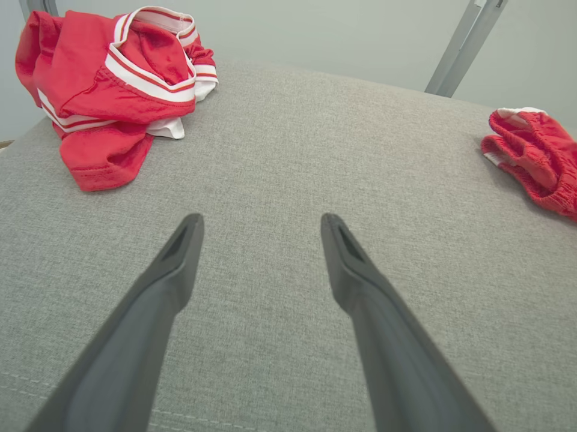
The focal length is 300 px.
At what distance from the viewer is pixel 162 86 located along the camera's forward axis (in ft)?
0.81

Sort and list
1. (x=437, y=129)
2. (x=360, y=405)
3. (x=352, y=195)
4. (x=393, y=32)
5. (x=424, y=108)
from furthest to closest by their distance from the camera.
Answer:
(x=393, y=32) > (x=424, y=108) > (x=437, y=129) > (x=352, y=195) > (x=360, y=405)

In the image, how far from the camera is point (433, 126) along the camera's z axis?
37.2 centimetres

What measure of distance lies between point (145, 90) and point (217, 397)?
0.24 metres

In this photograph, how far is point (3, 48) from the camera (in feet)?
1.62

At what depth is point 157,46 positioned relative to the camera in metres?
0.27

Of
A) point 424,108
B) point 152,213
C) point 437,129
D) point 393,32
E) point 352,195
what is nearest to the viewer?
point 152,213

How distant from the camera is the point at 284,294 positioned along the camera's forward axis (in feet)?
0.65

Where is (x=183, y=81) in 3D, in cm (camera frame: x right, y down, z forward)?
(-10.2, -13.1, 27.1)

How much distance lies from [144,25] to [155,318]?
314 mm

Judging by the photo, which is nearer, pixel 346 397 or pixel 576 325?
pixel 346 397

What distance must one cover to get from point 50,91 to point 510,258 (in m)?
0.40

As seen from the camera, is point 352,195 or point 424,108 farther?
point 424,108

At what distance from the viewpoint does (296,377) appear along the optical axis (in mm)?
176

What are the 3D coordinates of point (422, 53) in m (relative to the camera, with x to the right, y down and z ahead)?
(0.316, -0.385, 0.714)

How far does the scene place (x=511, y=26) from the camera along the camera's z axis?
667 millimetres

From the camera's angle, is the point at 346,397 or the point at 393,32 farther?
the point at 393,32

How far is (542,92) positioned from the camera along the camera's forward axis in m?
0.77

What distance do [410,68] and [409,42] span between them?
60mm

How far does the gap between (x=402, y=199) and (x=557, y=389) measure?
161 millimetres

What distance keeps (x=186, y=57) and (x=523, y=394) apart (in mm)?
372

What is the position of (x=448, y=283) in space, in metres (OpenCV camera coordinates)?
(0.114, 0.048, 0.225)

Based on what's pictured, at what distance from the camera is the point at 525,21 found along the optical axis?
0.66m
